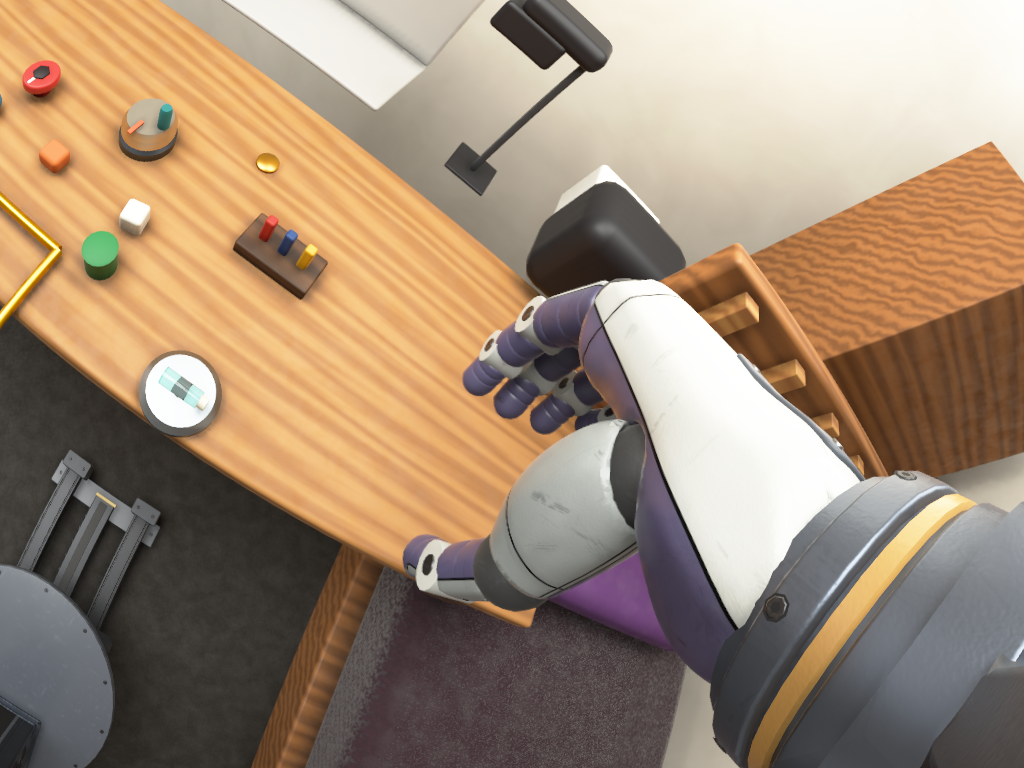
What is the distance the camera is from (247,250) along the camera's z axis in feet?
2.120

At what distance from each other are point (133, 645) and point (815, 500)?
4.642 feet

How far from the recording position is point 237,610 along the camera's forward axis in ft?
3.650

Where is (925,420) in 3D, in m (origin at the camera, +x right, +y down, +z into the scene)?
(0.928, 0.082, 0.912)

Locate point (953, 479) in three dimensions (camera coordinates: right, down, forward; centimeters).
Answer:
(129.1, 27.9, 112.3)

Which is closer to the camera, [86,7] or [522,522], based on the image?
[522,522]

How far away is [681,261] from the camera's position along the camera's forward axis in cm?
97.5

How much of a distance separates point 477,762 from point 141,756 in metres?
0.849

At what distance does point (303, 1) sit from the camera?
0.812m

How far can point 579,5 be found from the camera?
113.9 cm

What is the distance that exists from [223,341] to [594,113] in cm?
125.9

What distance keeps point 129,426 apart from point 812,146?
201.5 cm

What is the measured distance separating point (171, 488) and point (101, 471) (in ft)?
0.634

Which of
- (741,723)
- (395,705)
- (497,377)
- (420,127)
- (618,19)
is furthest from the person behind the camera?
(420,127)

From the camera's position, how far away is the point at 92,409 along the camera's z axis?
3.320 feet

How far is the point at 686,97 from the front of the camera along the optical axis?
4.162 ft

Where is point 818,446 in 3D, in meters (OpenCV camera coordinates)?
(0.051, 0.010, 0.077)

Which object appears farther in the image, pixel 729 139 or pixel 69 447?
pixel 729 139

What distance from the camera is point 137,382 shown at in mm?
527

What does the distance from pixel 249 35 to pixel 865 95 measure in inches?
78.58

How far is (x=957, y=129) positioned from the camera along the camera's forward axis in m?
0.975

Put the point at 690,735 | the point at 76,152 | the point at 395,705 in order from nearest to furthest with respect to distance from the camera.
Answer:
the point at 76,152 → the point at 395,705 → the point at 690,735
